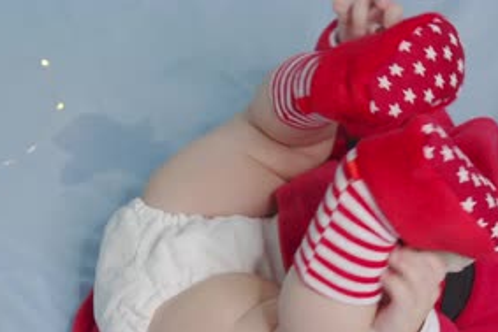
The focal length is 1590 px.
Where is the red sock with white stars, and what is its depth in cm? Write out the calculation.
Position in the image: (398, 209)
Edge pixels: (294, 264), (477, 171)
Span in pixels = sqrt((477 - 294)**2 + (264 - 171)**2) = 205 px
Real span ~ 12.3 cm
Distance from the camera = focal length * real span / span in pixels = 1590 * 12.3 / 205 = 95.4 cm
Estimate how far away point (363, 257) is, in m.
0.98
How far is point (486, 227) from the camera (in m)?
0.96
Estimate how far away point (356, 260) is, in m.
0.98
